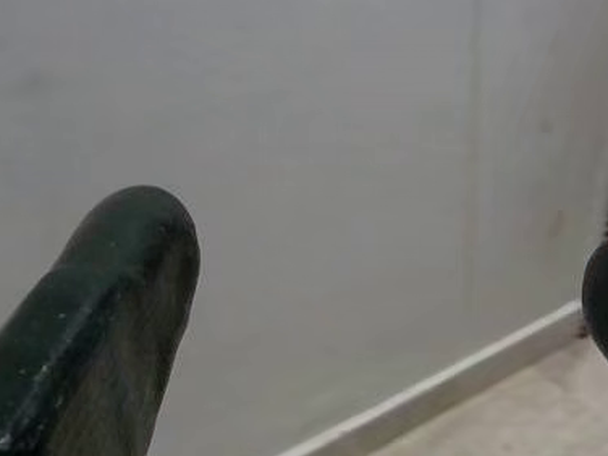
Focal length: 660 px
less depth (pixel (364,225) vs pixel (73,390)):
Pixel (73,390).
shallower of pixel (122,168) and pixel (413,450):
Pixel (122,168).
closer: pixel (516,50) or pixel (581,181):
Pixel (516,50).
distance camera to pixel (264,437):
900 mm.
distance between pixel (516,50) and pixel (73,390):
824 mm.
